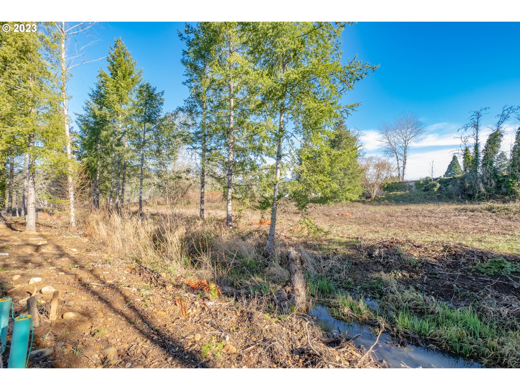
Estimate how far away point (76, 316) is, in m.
2.842
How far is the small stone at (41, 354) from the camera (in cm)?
215.4
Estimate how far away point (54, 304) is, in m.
2.695
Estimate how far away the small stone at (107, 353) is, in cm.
235.9
